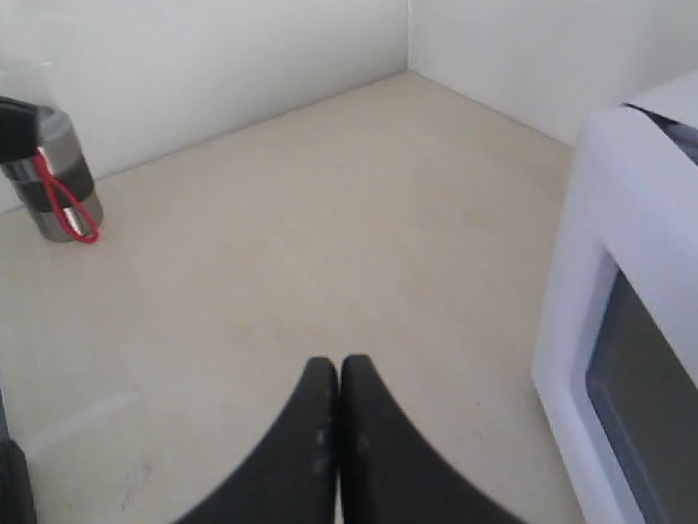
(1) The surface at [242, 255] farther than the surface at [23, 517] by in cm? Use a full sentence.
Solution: The distance from the camera to the surface at [242, 255] exceeds that to the surface at [23, 517] by 24.1 cm.
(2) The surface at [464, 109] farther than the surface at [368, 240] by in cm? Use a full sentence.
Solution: The distance from the camera to the surface at [464, 109] exceeds that to the surface at [368, 240] by 23.1 cm.
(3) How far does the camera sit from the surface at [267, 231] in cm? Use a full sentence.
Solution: Measured from the camera, the surface at [267, 231] is 68.4 cm away.
